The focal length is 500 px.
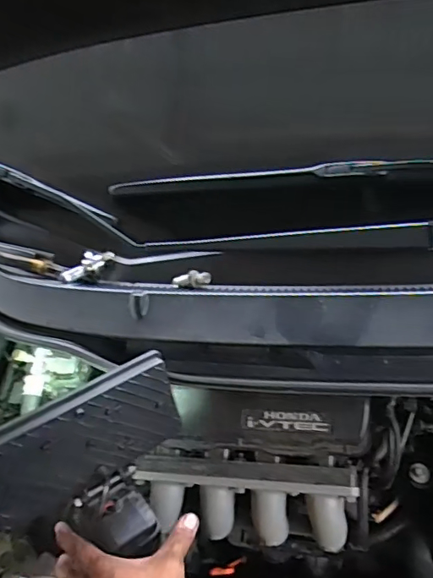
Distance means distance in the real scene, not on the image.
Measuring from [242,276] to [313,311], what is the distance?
122mm

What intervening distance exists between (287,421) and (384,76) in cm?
56.8

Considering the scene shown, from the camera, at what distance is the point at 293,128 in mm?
857

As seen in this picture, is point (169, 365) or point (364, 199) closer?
point (169, 365)

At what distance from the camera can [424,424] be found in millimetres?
628

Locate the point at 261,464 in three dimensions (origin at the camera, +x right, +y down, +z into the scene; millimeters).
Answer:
(57, 221, 632)

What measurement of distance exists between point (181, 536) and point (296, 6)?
51.4 cm

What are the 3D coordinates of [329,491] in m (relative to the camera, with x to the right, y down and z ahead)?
(0.136, 0.244, 0.605)

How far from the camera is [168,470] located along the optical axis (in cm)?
65.9

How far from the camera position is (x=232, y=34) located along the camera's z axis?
29.72 inches

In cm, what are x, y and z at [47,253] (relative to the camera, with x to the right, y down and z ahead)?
(-23.6, -4.9, 70.3)

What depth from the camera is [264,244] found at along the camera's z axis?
0.64 m

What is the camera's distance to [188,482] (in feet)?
2.13

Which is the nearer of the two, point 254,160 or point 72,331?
point 72,331

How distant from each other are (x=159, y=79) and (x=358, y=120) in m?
0.34

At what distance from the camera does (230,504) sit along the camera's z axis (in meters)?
0.66

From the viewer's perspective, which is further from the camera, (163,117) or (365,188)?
(365,188)

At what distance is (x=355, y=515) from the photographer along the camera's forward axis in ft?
2.06

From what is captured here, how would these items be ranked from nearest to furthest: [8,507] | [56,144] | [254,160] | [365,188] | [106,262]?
[8,507] → [106,262] → [56,144] → [254,160] → [365,188]

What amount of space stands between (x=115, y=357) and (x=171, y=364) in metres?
0.07

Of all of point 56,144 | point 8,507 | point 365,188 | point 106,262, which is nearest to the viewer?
point 8,507

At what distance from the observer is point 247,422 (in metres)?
0.64

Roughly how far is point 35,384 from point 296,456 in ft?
1.32
